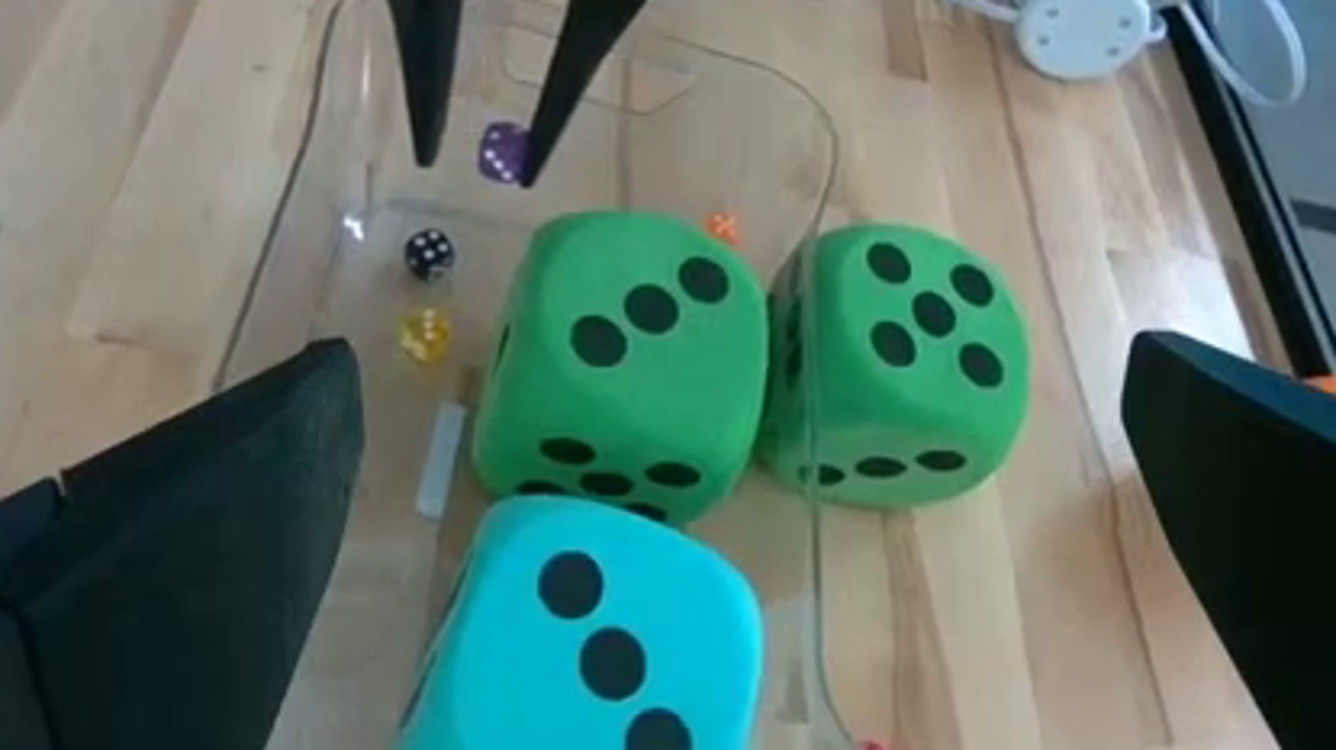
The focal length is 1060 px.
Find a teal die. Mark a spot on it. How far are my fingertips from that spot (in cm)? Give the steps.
Where the fingertips would meet: pixel (774, 404), depth ≈ 10.9 cm
Teal die: pixel (584, 706), depth ≈ 24.9 cm
Ahead = object depth - fingertip depth = 24.9 - 10.9 = 14.0 cm
Right of the fingertips ≈ -3.1 cm
Down from the fingertips ≈ 9.6 cm
Distance = √(ahead² + right² + down²) = √(14.0² + (-3.1)² + 9.6²) = 17.3 cm
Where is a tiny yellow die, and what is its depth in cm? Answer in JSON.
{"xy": [426, 326], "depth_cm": 38.2}
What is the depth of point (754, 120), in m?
0.500
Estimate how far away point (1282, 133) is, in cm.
230.8
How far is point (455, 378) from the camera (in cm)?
37.7
